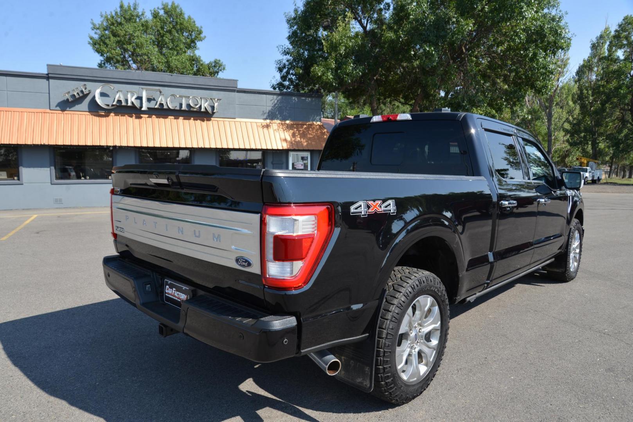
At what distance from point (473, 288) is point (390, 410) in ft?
4.39

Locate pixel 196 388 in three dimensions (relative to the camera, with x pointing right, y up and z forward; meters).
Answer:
(-0.84, -1.25, 2.92)

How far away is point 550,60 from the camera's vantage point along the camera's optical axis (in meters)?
18.0

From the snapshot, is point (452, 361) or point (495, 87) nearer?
point (452, 361)

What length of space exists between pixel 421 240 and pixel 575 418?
1.44 meters

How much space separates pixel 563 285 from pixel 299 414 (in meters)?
4.59

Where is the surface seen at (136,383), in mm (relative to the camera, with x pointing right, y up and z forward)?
(-1287, -1231, 2975)

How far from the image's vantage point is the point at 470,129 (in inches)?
142

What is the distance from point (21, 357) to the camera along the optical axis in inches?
132

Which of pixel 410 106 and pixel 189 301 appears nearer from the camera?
pixel 189 301

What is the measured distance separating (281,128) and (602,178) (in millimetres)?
58579

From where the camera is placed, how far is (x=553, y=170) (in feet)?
16.4

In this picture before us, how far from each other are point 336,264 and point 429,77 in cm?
1743

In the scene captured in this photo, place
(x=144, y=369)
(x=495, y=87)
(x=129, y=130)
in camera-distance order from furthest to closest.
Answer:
(x=495, y=87) > (x=129, y=130) > (x=144, y=369)

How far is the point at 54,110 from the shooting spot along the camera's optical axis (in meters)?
15.5

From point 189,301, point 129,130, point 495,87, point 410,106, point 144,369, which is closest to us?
point 189,301

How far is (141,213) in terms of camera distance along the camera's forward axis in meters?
3.03

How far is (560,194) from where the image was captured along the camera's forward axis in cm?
490

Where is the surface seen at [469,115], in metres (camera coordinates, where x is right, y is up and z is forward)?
(1.36, 0.85, 3.71)

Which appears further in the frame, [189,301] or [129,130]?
[129,130]

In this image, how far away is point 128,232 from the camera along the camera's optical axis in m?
3.25

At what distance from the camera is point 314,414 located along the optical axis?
2623mm

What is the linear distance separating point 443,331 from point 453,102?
17062 mm
